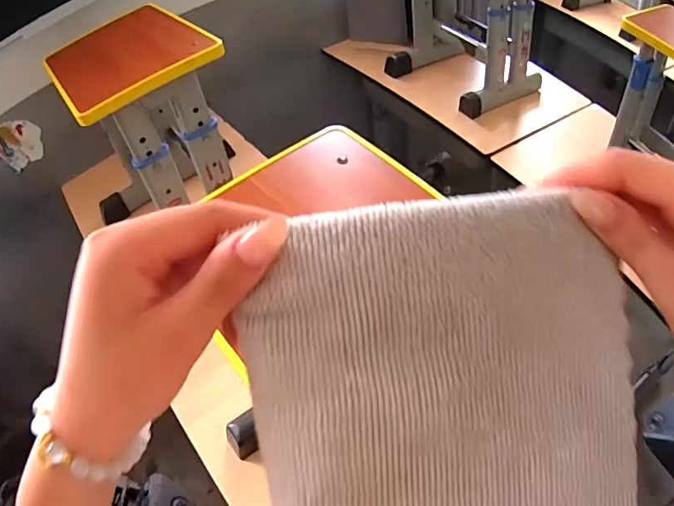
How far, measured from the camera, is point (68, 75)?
71.9cm

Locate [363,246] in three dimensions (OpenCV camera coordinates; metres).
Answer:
(0.009, -0.002, 0.165)

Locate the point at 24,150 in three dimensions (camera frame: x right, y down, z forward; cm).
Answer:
(-74.3, -29.6, 106.6)

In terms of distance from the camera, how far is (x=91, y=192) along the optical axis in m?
1.09

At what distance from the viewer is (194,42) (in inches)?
28.31

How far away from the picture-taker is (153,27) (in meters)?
0.76

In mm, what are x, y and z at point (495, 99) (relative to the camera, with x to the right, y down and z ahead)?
(391, -393, 1183)

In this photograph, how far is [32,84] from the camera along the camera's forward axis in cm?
97.6

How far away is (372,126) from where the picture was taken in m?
1.71

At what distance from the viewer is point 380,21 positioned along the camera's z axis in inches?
53.72

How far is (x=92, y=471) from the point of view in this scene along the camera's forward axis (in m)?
0.17

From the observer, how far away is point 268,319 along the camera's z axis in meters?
0.17
